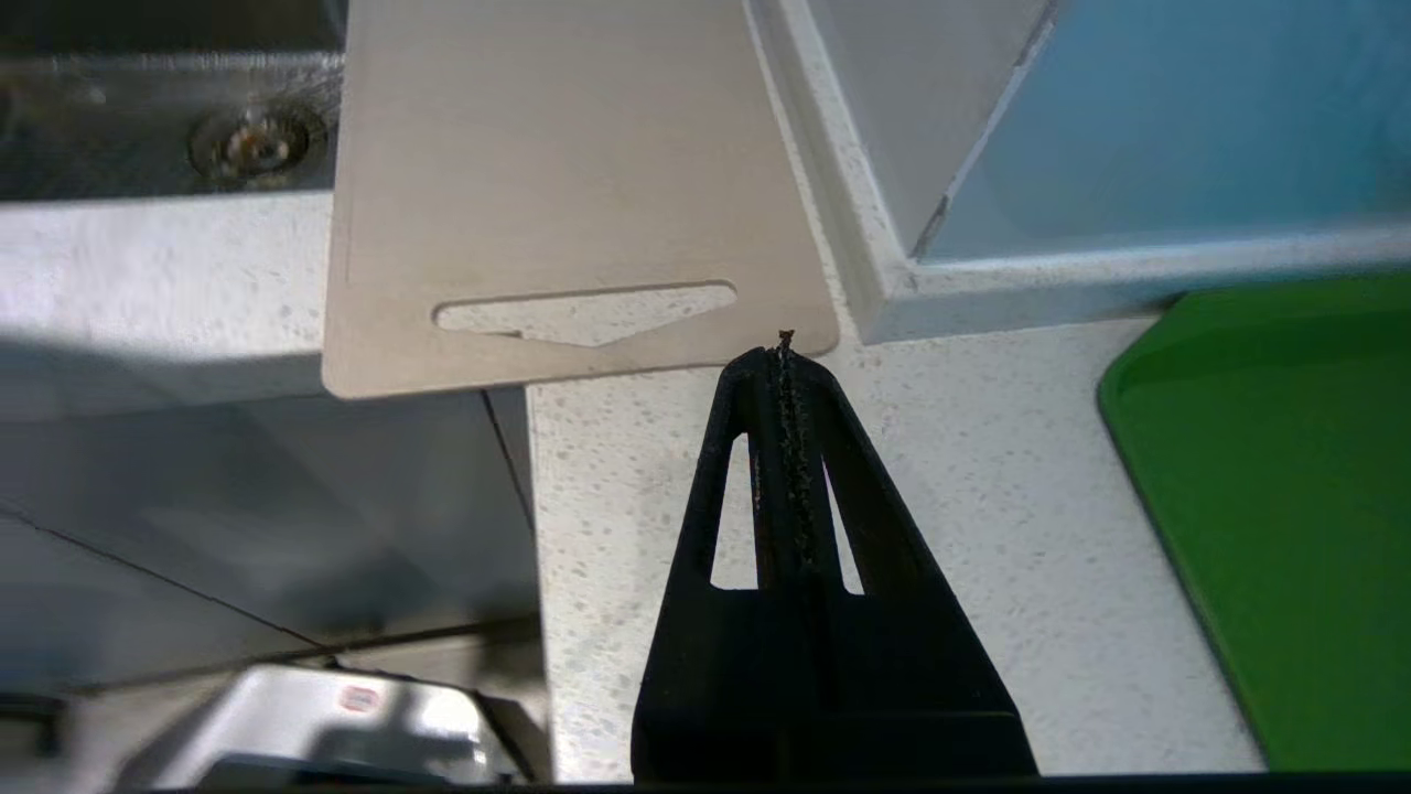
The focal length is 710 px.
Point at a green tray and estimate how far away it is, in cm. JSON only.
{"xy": [1257, 393], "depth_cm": 37.0}
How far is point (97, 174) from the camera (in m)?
0.616
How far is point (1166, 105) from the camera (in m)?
0.258
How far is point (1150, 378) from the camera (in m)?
0.365
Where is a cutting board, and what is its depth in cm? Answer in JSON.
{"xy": [566, 158], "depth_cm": 39.3}
